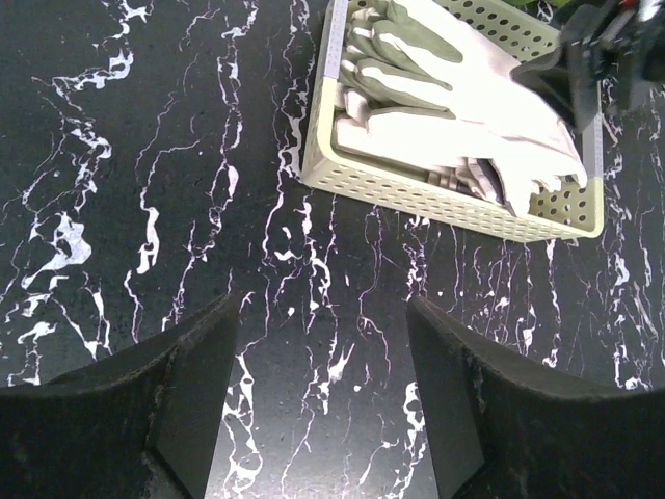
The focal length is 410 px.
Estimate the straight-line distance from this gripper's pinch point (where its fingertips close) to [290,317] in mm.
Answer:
202

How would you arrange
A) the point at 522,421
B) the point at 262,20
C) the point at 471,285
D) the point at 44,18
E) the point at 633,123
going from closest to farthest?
the point at 522,421 → the point at 44,18 → the point at 262,20 → the point at 471,285 → the point at 633,123

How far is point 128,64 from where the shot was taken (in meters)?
0.328

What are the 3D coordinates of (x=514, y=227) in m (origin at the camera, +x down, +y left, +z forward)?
(-0.025, -0.184, 0.392)

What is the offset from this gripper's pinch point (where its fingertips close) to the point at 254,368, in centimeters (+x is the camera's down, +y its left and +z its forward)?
(7.4, 5.6, 17.9)

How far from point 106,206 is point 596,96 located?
366 millimetres

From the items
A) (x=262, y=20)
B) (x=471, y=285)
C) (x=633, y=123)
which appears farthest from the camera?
(x=633, y=123)

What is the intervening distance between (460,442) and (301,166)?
0.310 m

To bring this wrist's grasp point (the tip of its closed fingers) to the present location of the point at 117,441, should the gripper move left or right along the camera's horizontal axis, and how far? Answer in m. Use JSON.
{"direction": "left", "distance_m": 0.032}

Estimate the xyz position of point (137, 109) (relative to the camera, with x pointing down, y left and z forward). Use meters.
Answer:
(-0.115, 0.150, 0.325)

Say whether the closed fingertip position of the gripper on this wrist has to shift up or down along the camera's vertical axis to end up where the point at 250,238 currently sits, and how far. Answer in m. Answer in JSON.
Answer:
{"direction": "up", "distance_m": 0.031}

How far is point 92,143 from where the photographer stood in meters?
0.309

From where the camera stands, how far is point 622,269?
517 mm

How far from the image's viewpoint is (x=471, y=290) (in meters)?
0.421

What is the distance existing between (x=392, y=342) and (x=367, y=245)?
0.093 m

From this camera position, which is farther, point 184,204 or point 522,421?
point 184,204

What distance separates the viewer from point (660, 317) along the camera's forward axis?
1.739 ft

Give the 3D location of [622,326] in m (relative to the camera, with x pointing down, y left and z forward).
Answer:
(0.092, -0.371, 0.500)

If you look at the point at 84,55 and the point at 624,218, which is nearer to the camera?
the point at 84,55

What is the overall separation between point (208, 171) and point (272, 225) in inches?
2.74

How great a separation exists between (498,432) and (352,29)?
35.4 centimetres

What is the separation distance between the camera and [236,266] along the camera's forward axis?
1.102 feet

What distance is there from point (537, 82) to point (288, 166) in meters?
0.216

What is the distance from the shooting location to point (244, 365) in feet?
1.070

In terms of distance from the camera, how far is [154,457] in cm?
7.8

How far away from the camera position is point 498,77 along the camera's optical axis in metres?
0.365

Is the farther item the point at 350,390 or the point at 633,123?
the point at 633,123
